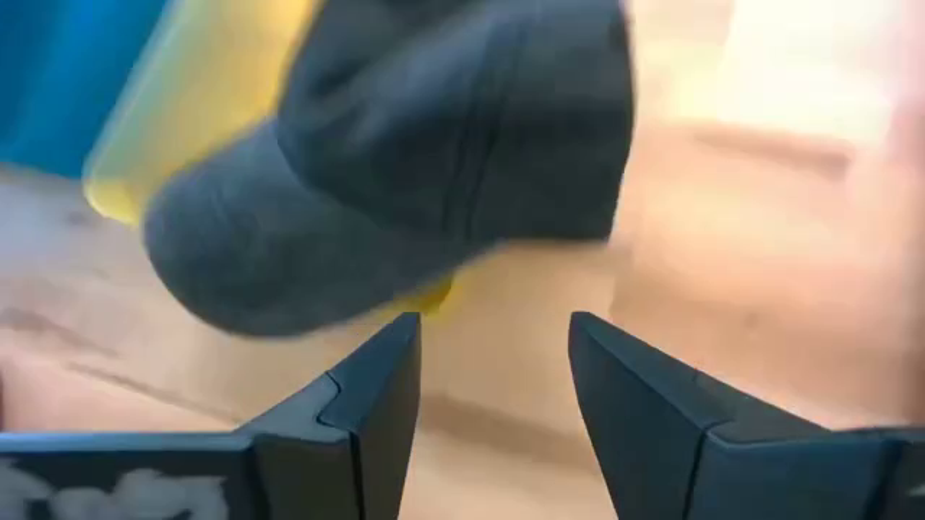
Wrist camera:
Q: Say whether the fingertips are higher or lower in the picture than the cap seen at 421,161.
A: lower
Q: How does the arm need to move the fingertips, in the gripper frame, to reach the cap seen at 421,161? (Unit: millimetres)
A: 20 millimetres to the left / 38 millimetres up / 21 millimetres forward
